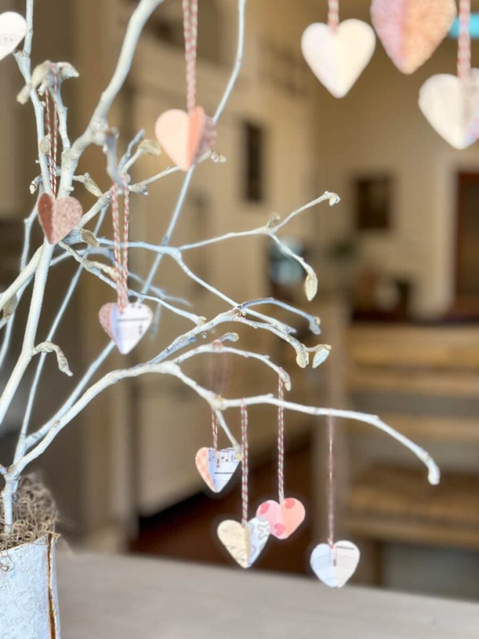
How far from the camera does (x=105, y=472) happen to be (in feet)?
8.87

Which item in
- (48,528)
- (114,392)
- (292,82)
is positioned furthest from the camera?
(292,82)

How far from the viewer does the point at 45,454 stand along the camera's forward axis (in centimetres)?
262

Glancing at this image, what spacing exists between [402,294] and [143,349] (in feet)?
11.3

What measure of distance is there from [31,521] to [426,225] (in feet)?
19.1

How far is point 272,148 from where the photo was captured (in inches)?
186

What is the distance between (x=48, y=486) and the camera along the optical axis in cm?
260

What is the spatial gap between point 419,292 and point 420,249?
0.35 meters

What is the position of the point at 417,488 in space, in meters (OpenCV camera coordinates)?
(0.48, 0.45, 2.06)

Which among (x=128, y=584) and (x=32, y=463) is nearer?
(x=128, y=584)

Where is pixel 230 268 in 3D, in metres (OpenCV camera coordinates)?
(-0.05, -0.27, 4.05)

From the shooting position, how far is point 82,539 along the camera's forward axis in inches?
104

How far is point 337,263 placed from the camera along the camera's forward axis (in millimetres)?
6336

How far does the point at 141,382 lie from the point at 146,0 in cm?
278

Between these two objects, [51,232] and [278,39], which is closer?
[51,232]

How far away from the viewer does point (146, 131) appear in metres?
3.18

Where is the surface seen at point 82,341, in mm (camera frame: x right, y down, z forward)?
(-530, 72, 2568)

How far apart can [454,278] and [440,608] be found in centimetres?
573

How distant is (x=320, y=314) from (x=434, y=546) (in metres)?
0.71

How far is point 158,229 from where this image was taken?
3.23m

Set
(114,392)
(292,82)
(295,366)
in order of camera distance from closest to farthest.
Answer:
1. (114,392)
2. (295,366)
3. (292,82)

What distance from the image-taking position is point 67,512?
8.61 feet

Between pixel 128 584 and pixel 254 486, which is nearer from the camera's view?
pixel 128 584
